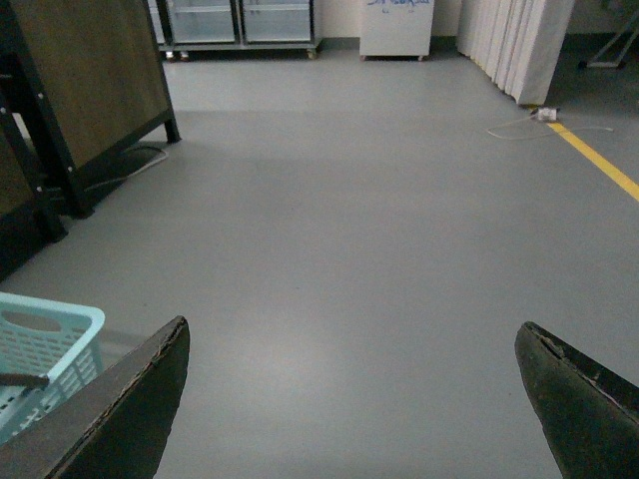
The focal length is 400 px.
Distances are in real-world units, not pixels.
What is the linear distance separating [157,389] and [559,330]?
0.872 metres

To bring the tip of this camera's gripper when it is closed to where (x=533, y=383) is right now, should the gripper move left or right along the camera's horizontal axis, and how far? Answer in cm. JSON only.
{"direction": "right", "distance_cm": 4.2}

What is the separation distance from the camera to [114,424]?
6.8 centimetres

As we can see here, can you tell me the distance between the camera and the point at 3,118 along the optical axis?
2.999 feet

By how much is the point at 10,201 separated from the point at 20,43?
0.375 metres

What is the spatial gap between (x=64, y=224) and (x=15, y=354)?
24.95 inches

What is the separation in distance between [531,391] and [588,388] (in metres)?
0.018

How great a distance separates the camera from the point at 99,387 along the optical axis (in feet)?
0.240

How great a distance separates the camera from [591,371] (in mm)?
78

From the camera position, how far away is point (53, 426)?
0.064 meters

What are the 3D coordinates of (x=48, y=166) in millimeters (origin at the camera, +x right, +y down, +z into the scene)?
(-738, -212, 1070)

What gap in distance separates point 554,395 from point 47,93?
1.258m

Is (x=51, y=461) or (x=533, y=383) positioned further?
(x=533, y=383)

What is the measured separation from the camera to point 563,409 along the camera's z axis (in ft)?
0.271

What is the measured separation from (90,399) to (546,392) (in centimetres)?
9.3

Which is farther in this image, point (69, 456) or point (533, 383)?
point (533, 383)

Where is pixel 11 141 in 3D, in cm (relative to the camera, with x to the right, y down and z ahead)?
(-73.0, -24.4, 93.2)

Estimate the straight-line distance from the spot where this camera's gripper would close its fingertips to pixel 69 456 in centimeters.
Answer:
6.2

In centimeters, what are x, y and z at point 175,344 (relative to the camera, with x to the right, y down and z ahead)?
(-3.2, 2.2, 8.8)

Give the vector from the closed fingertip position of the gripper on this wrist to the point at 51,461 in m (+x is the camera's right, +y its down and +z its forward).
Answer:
(-0.047, 0.009, -0.043)

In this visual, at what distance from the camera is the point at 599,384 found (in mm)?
75

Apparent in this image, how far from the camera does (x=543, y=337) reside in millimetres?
90

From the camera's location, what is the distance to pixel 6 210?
0.929 meters
